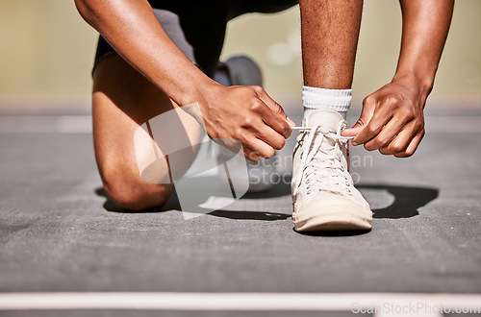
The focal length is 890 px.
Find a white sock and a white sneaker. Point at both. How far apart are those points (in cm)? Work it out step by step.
White sock: pixel (325, 100), depth ≈ 127.2 cm
White sneaker: pixel (325, 179), depth ≈ 123.2 cm
Difference in the image plane ≈ 11.2 cm
Depth difference = 127.2 - 123.2 = 4.0 cm
Total distance = sqrt(difference in the image plane^2 + depth difference^2) = sqrt(11.2^2 + 4.0^2) = 11.9 cm
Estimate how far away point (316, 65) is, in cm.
128.2
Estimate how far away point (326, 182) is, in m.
1.224
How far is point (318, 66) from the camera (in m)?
1.279
